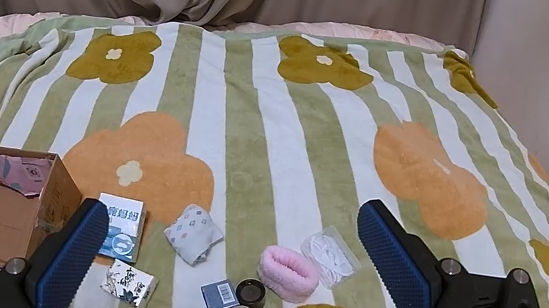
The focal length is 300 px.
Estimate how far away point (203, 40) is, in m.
0.82
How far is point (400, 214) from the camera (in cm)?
39.6
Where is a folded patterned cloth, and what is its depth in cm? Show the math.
Location: (194, 232)
Endpoints: (176, 219), (210, 250)
Size in the image = √((210 - 176)² + (250 - 219)²) = 46 px
Actual size ≈ 5.8 cm
Distance from the camera = focal length · actual size / size in the image = 300 · 5.8 / 46 = 37.8 cm
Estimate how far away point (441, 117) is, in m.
0.56
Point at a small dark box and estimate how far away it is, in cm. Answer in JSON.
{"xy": [219, 296], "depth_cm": 29.5}
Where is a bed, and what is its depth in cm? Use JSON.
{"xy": [279, 127], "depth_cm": 53.1}
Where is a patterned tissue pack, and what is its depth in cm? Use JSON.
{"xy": [130, 284], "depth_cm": 30.3}
